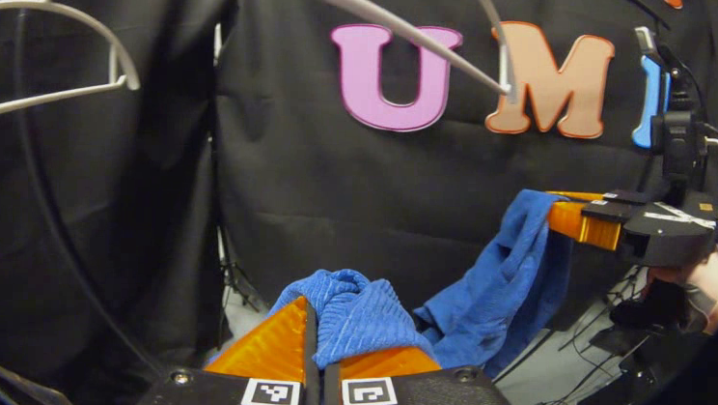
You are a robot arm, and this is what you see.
Prompt: Could you tell me how far apart the spot at column 573, row 113 and the spot at column 446, row 109 really are in cm?
Response: Approximately 34.0 cm.

Prompt: Compared with the spot at column 275, row 84, is the spot at column 291, row 259 closer to the camera? (yes/no)
Response: No.

Prompt: Give me the direct distance from the spot at column 291, row 259 to the spot at column 564, row 54. I need it in cm.
Response: Approximately 103.4 cm.

